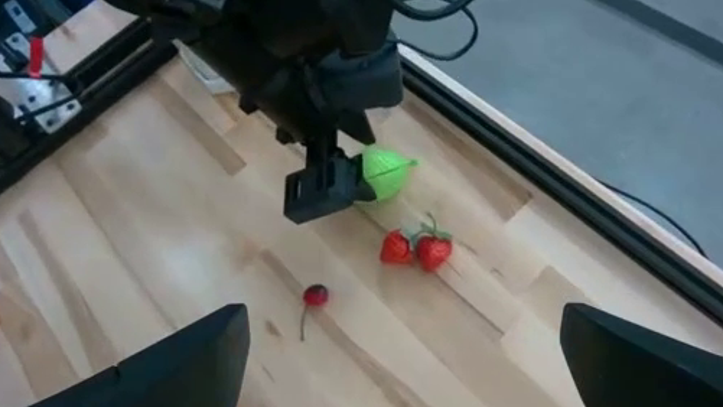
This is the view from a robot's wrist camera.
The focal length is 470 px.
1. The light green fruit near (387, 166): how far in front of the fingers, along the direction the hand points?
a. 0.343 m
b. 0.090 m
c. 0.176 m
a
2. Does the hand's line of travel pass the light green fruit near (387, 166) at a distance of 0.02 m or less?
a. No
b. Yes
a
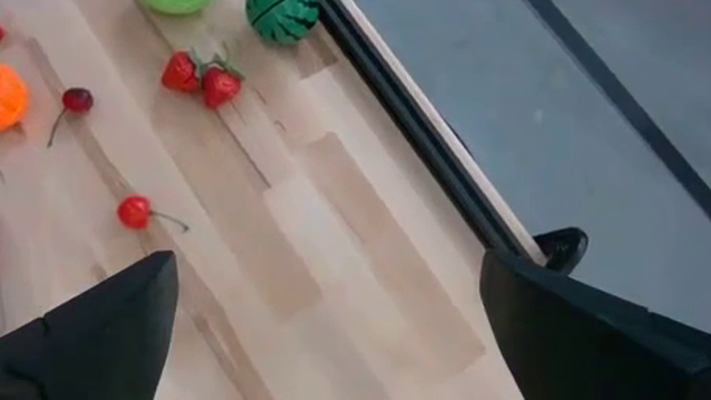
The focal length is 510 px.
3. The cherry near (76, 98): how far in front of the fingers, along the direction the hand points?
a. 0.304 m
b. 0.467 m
a
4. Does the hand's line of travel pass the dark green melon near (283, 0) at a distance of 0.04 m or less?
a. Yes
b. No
b
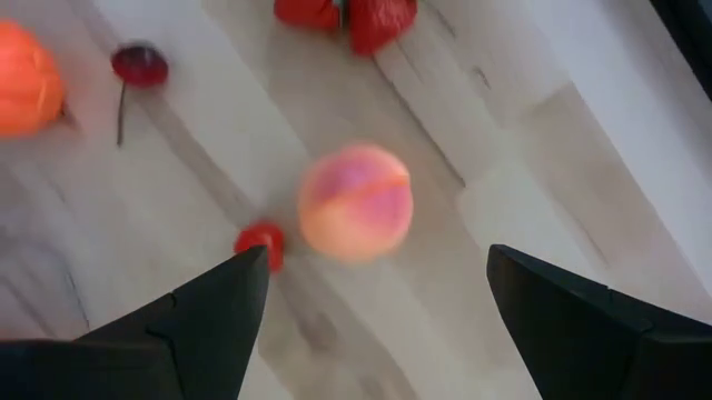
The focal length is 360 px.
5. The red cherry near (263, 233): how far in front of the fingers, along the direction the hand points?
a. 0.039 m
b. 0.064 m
b
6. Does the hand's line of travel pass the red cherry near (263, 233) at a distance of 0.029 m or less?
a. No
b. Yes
a
